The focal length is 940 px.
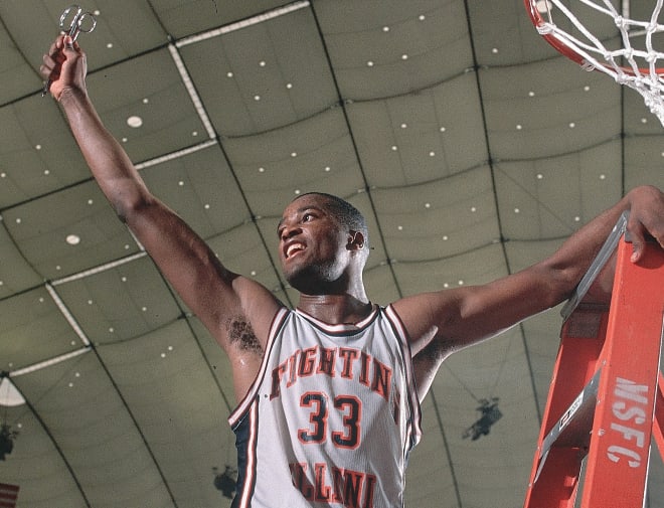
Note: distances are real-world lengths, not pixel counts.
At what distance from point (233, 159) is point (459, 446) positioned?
8429 mm

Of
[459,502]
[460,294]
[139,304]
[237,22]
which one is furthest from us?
[459,502]

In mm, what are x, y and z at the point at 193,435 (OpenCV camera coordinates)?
(-2904, 3801, 19703)

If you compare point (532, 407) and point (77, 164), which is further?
point (532, 407)

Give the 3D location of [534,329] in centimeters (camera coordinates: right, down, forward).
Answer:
(401, 149, 1856)

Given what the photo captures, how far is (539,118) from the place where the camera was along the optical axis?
15.4 m

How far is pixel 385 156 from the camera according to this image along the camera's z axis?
16.0 m

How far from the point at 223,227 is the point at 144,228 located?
12960 mm

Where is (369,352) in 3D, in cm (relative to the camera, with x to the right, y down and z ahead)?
(14, 37, 353)

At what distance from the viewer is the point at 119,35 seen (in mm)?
13898

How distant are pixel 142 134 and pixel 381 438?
12.5 metres

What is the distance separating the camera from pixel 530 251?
17422 millimetres

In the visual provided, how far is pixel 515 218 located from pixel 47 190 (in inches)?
322

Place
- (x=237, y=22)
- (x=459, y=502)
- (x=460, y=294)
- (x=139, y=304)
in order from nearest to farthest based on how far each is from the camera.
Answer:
(x=460, y=294), (x=237, y=22), (x=139, y=304), (x=459, y=502)

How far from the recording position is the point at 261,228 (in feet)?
55.1

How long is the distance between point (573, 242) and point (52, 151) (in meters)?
12.5

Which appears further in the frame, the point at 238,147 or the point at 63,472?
the point at 63,472

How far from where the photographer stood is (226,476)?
20.1 m

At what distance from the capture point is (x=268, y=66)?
573 inches

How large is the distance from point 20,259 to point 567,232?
9721 millimetres

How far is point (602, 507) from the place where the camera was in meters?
2.98

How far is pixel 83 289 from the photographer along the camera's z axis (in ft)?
56.3
